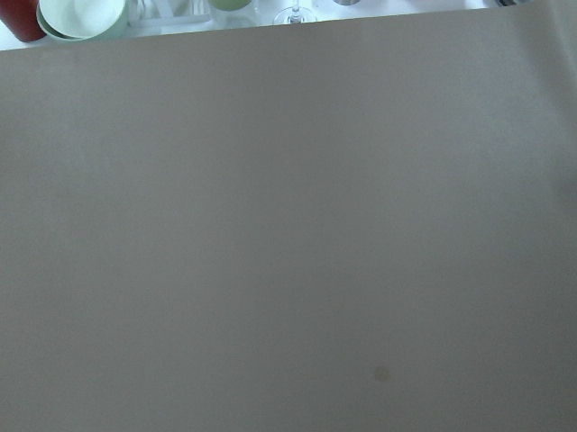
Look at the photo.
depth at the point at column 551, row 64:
0.506 m.
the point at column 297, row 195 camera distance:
0.466 m.
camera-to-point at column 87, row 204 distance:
0.469 m.
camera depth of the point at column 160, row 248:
0.452 m.
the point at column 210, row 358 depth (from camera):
0.417 m.
